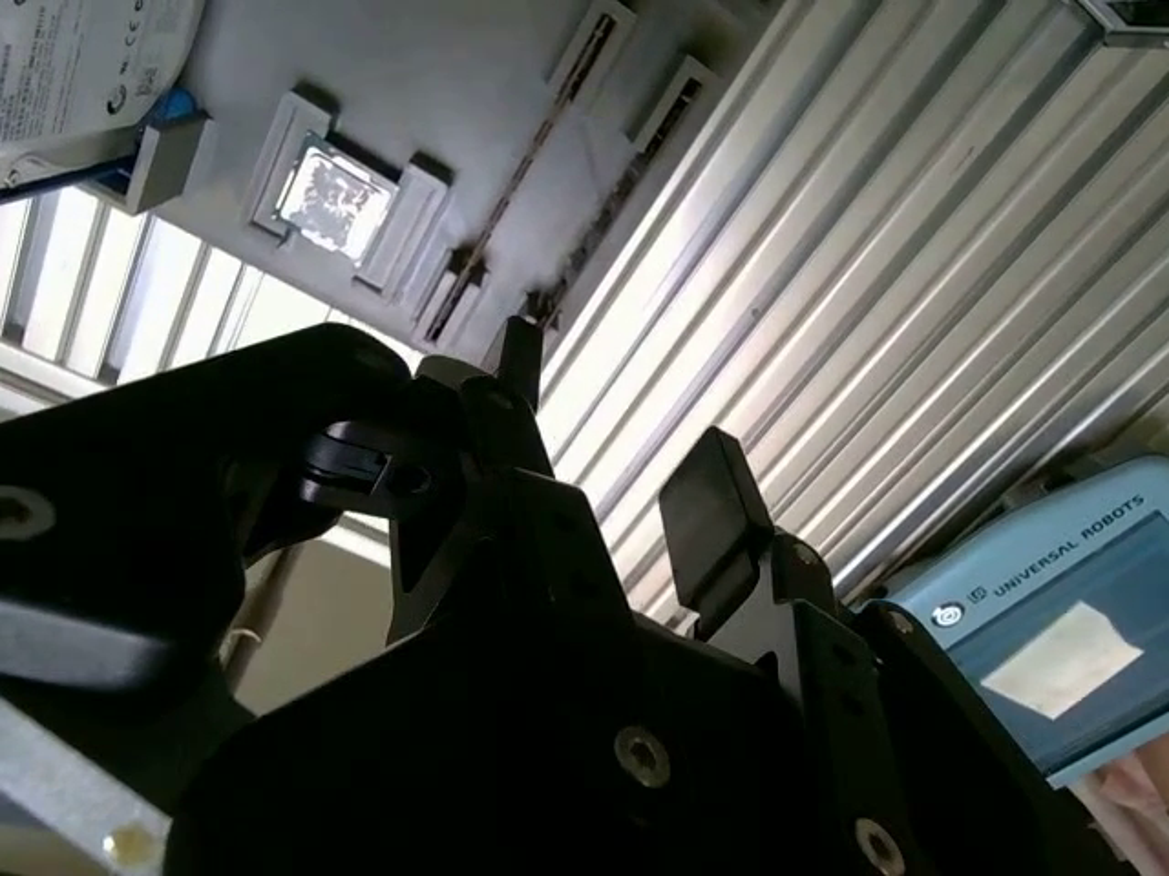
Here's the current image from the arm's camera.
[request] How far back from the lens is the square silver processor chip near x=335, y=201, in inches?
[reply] The camera is 10.7 inches from the square silver processor chip near x=335, y=201.
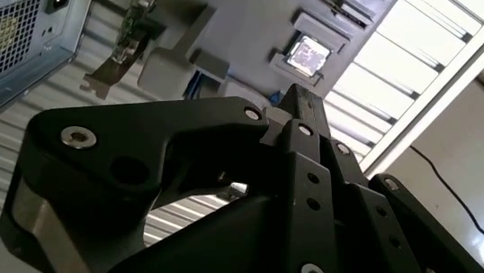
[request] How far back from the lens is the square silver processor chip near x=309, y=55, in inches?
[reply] The camera is 13.9 inches from the square silver processor chip near x=309, y=55.
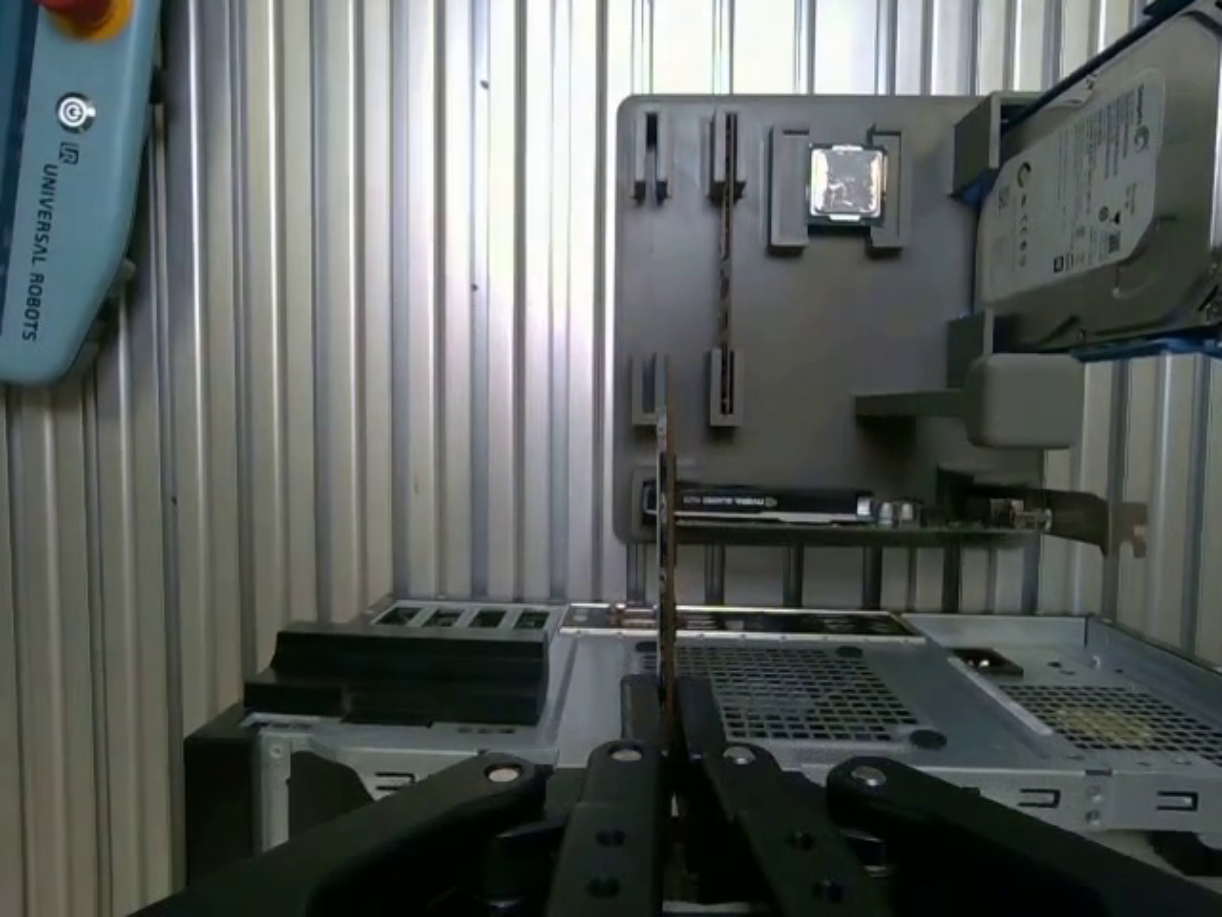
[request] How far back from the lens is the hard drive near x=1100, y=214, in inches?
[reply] The camera is 10.4 inches from the hard drive near x=1100, y=214.
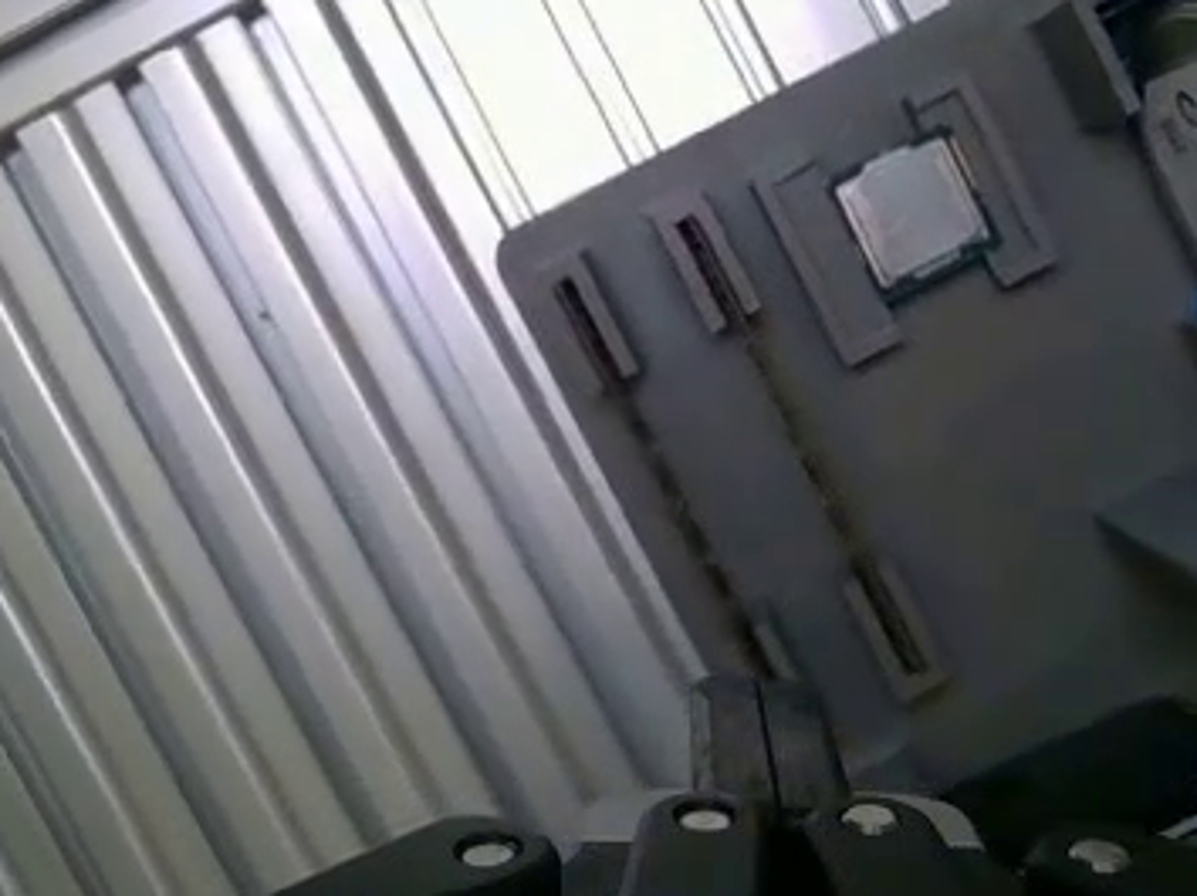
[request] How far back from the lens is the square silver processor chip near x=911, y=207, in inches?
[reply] The camera is 14.0 inches from the square silver processor chip near x=911, y=207.
